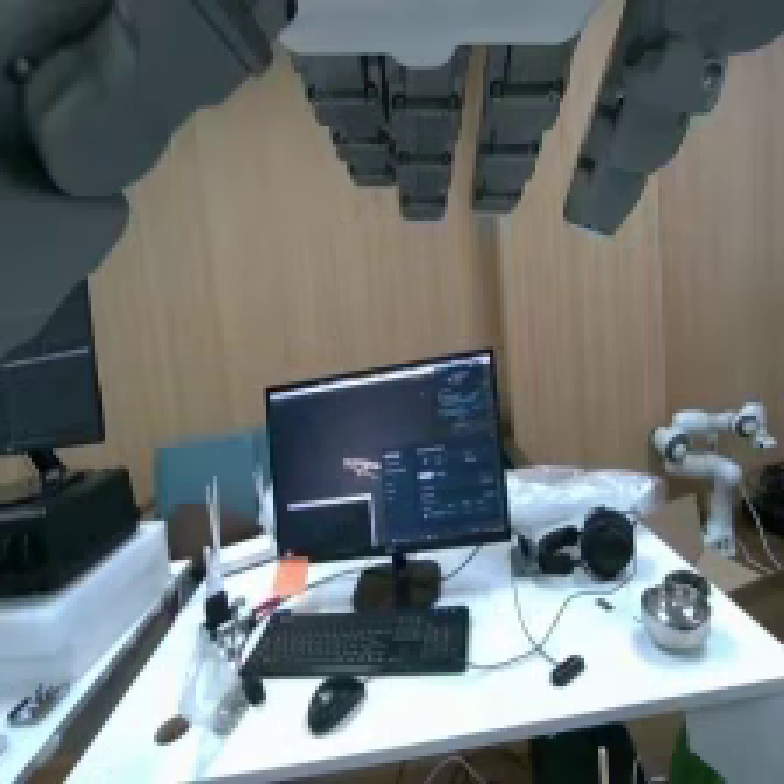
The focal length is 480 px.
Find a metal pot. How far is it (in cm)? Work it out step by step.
Pixel: (677, 610)
Edges: (642, 616), (708, 616)
Apparent span = 708 - 642 = 66 px
Real span ≈ 10.8 cm
Depth = focal length * real span / apparent span = 480 * 10.8 / 66 = 78.5 cm
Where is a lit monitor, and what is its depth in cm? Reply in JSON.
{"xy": [386, 463], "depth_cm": 111.0}
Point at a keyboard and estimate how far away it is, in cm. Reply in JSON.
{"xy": [358, 642], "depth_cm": 96.5}
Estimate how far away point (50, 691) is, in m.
0.943
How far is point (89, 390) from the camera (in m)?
1.077
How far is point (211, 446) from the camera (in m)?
2.508
